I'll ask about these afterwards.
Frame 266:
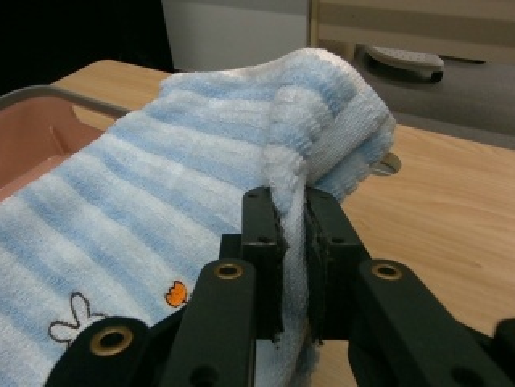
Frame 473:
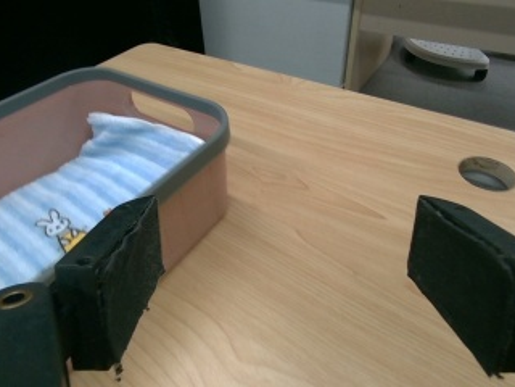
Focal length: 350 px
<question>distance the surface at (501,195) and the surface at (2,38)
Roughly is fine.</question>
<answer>Roughly 1446 millimetres.</answer>
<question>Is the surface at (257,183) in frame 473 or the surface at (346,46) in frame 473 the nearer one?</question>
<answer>The closer one is the surface at (257,183) in frame 473.</answer>
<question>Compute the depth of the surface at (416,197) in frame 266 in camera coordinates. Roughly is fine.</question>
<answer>Roughly 345 millimetres from the viewpoint.</answer>
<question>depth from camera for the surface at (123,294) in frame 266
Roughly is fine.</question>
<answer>Depth: 124 millimetres.</answer>
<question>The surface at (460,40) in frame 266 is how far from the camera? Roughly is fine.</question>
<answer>Estimated at 1165 millimetres.</answer>
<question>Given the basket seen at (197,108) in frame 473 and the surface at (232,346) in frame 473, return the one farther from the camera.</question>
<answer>Probably the basket seen at (197,108) in frame 473.</answer>
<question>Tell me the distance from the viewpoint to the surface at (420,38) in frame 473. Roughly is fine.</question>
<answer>Maybe 1223 millimetres.</answer>
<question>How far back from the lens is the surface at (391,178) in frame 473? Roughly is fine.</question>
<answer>It's roughly 328 millimetres from the lens.</answer>
